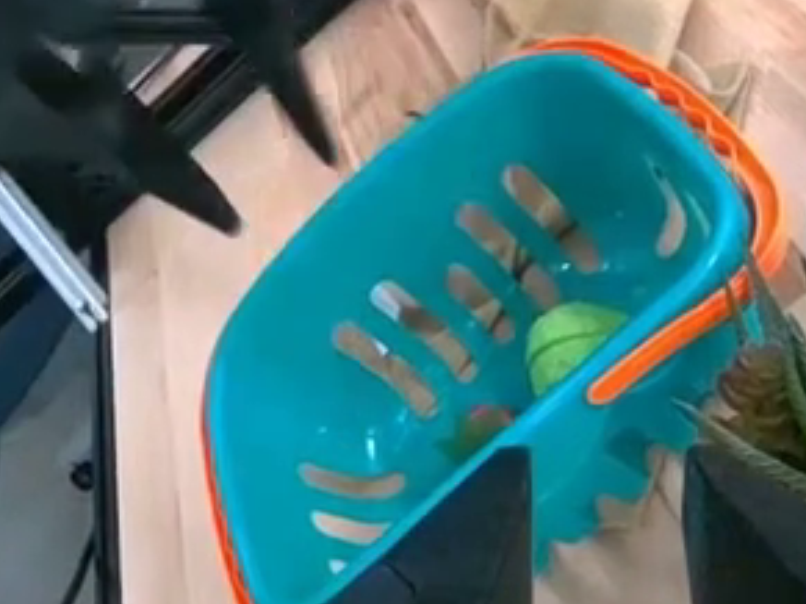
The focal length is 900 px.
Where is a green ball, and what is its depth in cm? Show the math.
Location: (574, 328)
Edges: (529, 373), (596, 306)
Size in pixels = sqrt((596 - 529)^2 + (373 - 306)^2) = 95 px
Physical size: about 3.7 cm
Distance = focal length * physical size / size in pixels = 900 * 3.7 / 95 = 35.1 cm
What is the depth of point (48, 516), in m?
2.224
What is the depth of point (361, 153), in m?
0.572
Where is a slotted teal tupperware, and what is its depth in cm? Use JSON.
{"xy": [333, 466], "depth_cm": 40.4}
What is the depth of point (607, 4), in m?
0.443
